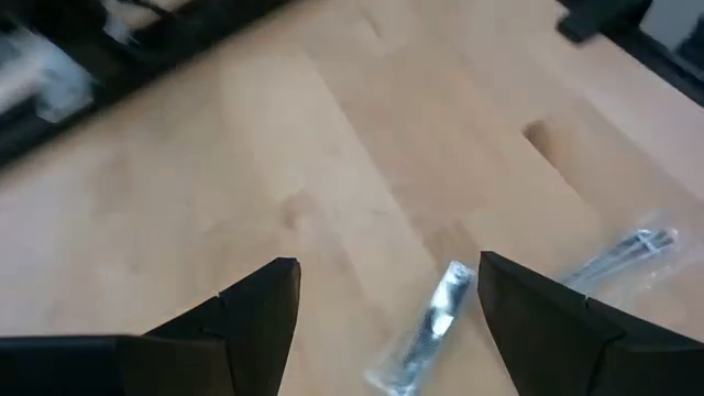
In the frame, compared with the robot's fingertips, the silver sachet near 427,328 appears lower.
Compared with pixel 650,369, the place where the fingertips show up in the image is higher.
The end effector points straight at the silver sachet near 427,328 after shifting 1.2 inches right and 3.2 inches down.
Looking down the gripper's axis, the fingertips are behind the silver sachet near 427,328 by 2.7 inches.
